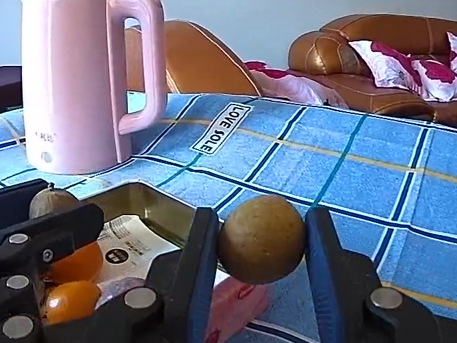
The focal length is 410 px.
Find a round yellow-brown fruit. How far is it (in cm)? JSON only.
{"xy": [261, 236], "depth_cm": 10.9}
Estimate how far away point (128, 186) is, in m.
0.329
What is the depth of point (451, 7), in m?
3.276
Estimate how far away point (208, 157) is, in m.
0.463
